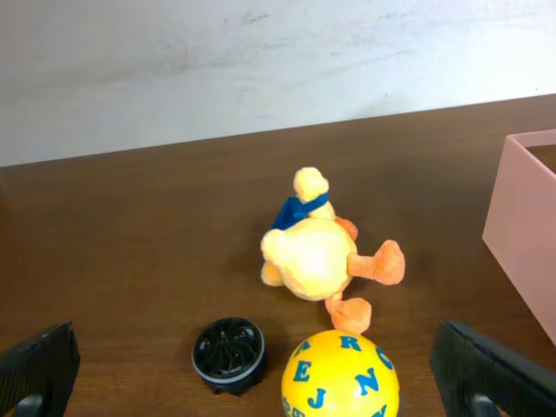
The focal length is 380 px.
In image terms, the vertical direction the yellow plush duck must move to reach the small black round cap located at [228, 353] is down.
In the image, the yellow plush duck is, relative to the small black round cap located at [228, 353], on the right.
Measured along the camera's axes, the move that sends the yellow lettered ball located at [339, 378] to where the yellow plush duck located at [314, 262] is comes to 0.2cm left, 5.3cm up and 7.9cm forward.
